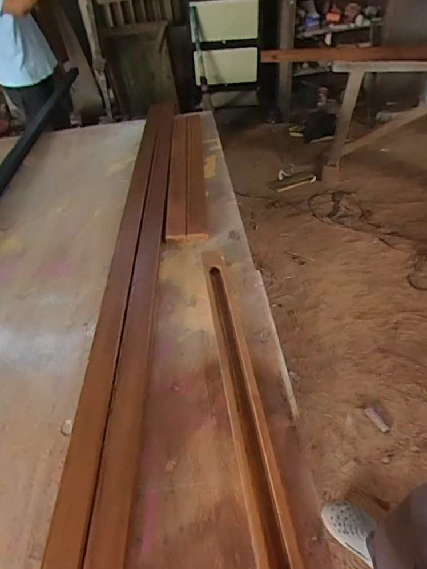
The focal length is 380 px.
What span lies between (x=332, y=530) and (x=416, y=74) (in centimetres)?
242.8

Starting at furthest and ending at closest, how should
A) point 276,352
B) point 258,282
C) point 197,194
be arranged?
point 197,194
point 258,282
point 276,352

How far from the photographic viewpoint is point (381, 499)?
127.4 centimetres

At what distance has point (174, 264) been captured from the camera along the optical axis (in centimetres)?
106.6

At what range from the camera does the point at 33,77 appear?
221.5cm

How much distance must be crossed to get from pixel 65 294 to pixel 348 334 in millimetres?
1251

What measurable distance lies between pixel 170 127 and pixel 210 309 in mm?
1122

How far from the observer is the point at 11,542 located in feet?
2.048

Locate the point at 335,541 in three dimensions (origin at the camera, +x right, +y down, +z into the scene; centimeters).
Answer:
(37.8, 79.9, 118.8)

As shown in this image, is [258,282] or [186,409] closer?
[186,409]

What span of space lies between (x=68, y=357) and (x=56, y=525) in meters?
0.354

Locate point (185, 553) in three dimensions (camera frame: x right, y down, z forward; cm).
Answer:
(-4.3, 41.6, 59.1)

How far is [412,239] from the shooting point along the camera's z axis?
2.083 meters

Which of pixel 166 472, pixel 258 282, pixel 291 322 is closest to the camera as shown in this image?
pixel 166 472

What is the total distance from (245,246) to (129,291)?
0.358m

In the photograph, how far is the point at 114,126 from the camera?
176.7 centimetres

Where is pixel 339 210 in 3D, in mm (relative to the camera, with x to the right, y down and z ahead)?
(760, -450, 2312)

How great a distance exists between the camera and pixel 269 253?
6.966 ft

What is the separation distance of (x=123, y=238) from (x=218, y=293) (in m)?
0.352

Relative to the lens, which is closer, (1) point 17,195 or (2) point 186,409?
(2) point 186,409

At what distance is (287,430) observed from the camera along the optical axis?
2.352ft

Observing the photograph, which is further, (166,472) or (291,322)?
(291,322)

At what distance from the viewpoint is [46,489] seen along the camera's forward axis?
2.216 feet
